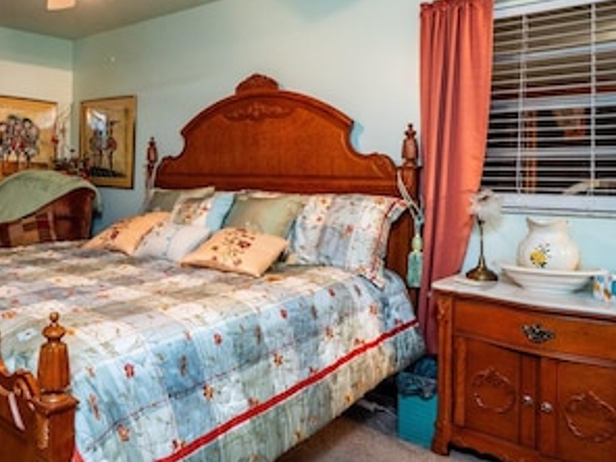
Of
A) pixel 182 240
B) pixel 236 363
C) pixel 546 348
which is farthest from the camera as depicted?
pixel 182 240

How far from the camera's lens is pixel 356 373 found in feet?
9.14

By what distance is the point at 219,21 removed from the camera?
13.3 ft

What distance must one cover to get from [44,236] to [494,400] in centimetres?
317

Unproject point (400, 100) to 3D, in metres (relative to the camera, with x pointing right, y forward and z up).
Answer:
(0.48, 3.44, 0.74)

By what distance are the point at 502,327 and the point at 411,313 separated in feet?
1.93

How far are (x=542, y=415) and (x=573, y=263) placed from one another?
2.17ft

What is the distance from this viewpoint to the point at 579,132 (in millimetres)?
3093

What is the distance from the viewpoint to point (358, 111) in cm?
357

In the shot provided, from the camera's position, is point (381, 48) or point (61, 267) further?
point (381, 48)

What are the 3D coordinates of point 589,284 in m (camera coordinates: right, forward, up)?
(1.14, 2.86, -0.21)

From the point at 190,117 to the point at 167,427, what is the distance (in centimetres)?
290

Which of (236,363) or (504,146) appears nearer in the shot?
(236,363)

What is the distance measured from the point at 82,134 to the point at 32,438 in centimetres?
401

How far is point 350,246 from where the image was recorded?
3.14 m

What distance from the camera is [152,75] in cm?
442

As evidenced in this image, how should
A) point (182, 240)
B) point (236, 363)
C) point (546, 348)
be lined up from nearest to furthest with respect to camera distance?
point (236, 363), point (546, 348), point (182, 240)

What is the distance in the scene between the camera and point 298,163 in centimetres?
368

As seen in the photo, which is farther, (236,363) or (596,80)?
(596,80)

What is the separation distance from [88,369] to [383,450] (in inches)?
69.4

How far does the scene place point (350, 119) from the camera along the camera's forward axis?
3569 millimetres

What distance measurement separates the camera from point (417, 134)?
3375mm

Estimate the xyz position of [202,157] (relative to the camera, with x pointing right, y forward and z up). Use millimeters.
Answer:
(-762, 4068, 533)
